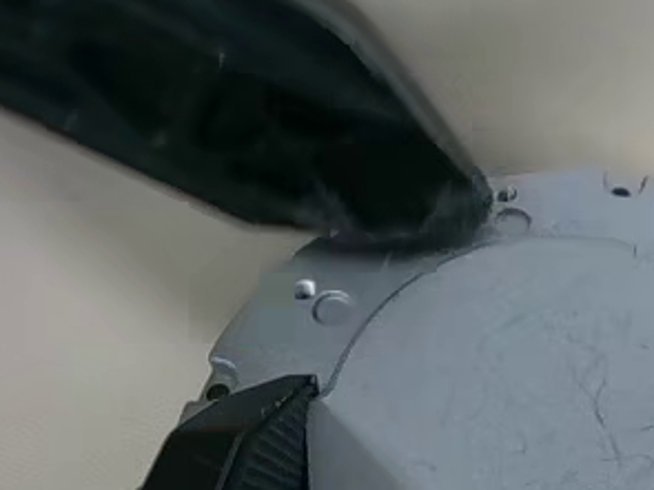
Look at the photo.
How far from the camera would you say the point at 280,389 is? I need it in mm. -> 94 millimeters
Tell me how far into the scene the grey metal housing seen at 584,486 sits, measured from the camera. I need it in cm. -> 8.5 centimeters
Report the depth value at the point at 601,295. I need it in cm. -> 9.8 centimeters
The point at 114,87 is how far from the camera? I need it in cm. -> 9.4 centimeters
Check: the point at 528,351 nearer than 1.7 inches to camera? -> No
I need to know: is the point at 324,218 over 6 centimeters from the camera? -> Yes
